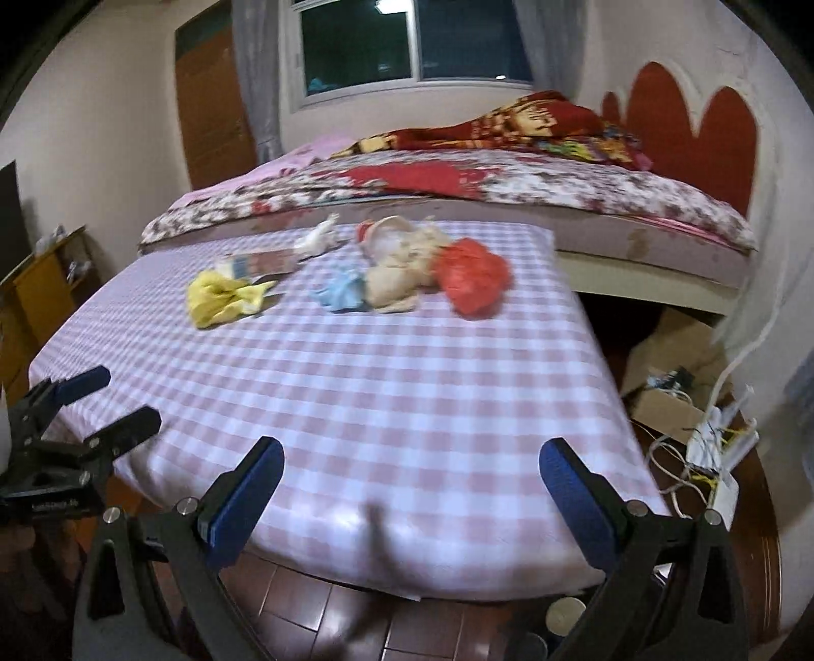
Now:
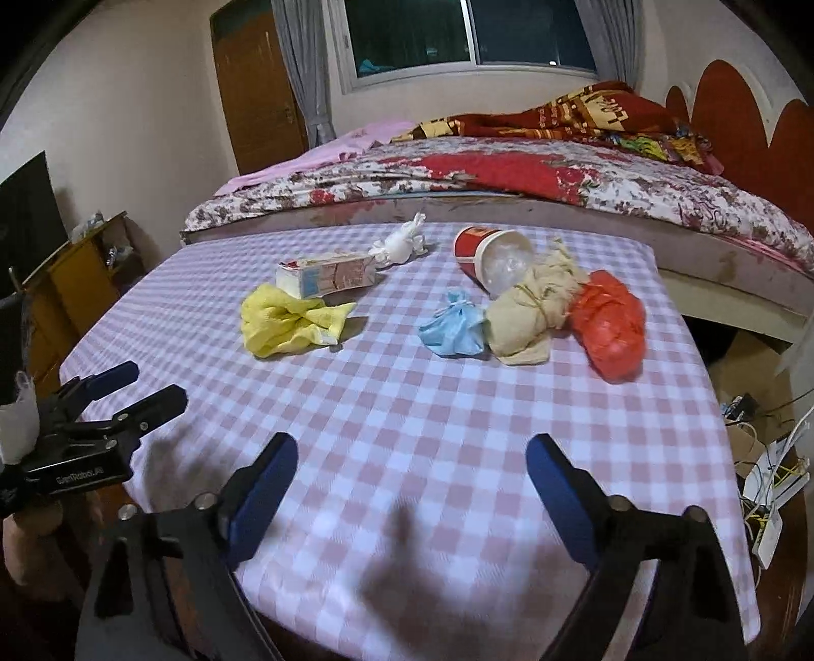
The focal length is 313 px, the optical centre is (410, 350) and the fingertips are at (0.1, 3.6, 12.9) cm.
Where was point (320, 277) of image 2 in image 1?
[248, 264]
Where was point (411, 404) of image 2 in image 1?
[304, 343]
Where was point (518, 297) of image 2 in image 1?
[388, 262]
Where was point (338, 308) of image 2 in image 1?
[259, 285]
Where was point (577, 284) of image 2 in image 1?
[439, 248]
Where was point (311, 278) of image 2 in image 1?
[240, 264]
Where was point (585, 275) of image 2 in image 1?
[449, 241]
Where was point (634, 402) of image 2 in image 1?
[488, 332]
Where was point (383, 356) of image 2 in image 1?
[290, 317]
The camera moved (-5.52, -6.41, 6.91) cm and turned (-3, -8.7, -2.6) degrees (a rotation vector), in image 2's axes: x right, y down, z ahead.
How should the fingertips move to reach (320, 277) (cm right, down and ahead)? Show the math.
In image 1: (248, 264)
Lens distortion: too large to triangulate
Depth ≈ 30.1 cm
Right of the camera ≈ -9.1 cm
Down from the camera ≈ -7.4 cm
From the fingertips = (right, down, depth) − fingertips = (-9.1, -7.4, 30.1) − (0.1, 3.6, 12.9) = (-9.2, -11.0, 17.2) cm
Between the fingers? no
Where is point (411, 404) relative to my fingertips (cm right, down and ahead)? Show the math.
In image 1: (304, 343)
Lens distortion: small
With the camera's turn undone = (304, 343) rotated by (3, 8.7, 2.6) degrees = (355, 324)
Disparity in y = 324 − 404 = -80 px
Pixels from centre = 324 − 350 = -26 px
Depth = (focal length × move down − pixels from centre × move ahead) ÷ disparity = (313 × (-6.41) − (-26) × 6.91) ÷ (-80) = (-2006.33 − (-179.66)) ÷ (-80) = -1826.67 ÷ (-80) = 22.8 cm
Right of the camera = (x − centre x) × depth ÷ focal length = (411 − 410) × 22.8 ÷ 313 = 0.1 cm
Down from the camera = (y − centre y) × depth ÷ focal length = (404 − 350) × 22.8 ÷ 313 = 3.9 cm
From the fingertips = (right, down, depth) − fingertips = (0.1, 3.9, 22.8) − (0.1, 3.6, 12.9) = (0.0, 0.3, 9.9) cm
Between the fingers? no
